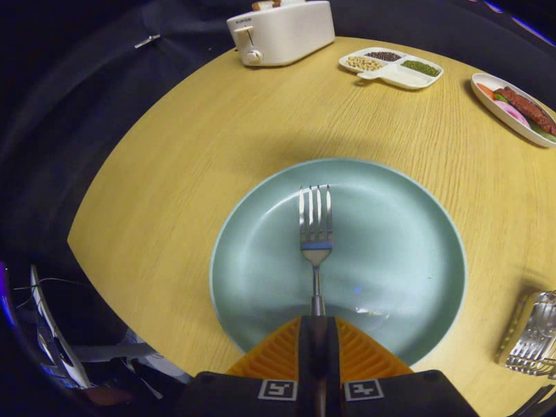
### Estimate the distance that separates the spot at pixel (448, 129) and the steel fork at (316, 227).
1: 22 cm 2: 15 cm
1: 22 cm

### The steel fork at (316, 227) — depth?
1: 139 cm 2: 71 cm 3: 18 cm 4: 36 cm
3: 18 cm

### Please tell me whether the spot at pixel (432, 305) or the spot at pixel (255, 236) is farther from the camera.
1: the spot at pixel (432, 305) 2: the spot at pixel (255, 236)
2: the spot at pixel (255, 236)

### The spot at pixel (423, 277) and the spot at pixel (255, 236): distance?
1: 22 cm 2: 15 cm 3: 34 cm 4: 51 cm
2: 15 cm

### How far back from the lens is the spot at pixel (448, 129)?
1: 44 cm 2: 10 cm 3: 21 cm 4: 5 cm
3: 21 cm

### the camera and the spot at pixel (298, 311) less than 11 cm apart?
1: Yes 2: No
2: No

### Depth check: which is nearer the camera, the spot at pixel (310, 148) or the spot at pixel (423, 277)?
1: the spot at pixel (423, 277) 2: the spot at pixel (310, 148)
1: the spot at pixel (423, 277)

### distance camera the spot at pixel (384, 234)
1: 17 cm 2: 10 cm
1: 17 cm

